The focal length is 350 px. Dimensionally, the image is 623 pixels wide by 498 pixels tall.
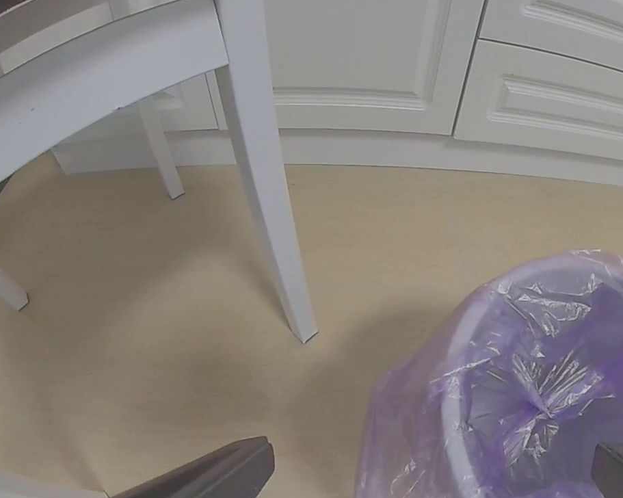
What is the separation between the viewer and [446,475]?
0.491ft

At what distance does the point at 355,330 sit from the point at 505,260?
0.27 m

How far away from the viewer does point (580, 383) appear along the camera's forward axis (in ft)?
0.70

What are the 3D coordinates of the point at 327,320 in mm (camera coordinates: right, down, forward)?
(20, 94, 472)

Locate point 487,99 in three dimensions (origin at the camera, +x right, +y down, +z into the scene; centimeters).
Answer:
(26.9, -25.0, 50.2)

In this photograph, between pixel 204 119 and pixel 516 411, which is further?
pixel 204 119

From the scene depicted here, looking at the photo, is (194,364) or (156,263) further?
(156,263)

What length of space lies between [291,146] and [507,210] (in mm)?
406

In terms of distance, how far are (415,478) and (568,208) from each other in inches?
24.37

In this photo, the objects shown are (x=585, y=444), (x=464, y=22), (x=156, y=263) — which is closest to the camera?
(x=585, y=444)

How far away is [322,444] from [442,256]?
319 mm

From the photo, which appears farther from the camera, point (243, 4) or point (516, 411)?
point (516, 411)

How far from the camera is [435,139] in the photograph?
1.941 feet

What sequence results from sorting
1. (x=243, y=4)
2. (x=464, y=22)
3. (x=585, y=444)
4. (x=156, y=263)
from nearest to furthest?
(x=243, y=4) < (x=585, y=444) < (x=464, y=22) < (x=156, y=263)

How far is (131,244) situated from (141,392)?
0.26m

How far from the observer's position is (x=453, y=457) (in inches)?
5.89

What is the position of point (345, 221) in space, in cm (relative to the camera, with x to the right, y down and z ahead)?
(5.4, -4.5, 58.1)

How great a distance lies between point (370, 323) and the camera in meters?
0.46

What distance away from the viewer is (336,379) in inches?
16.52

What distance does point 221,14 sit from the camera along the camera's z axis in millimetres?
167

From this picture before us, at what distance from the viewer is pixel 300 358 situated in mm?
443

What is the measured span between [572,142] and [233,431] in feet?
2.36

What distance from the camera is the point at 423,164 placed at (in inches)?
25.24
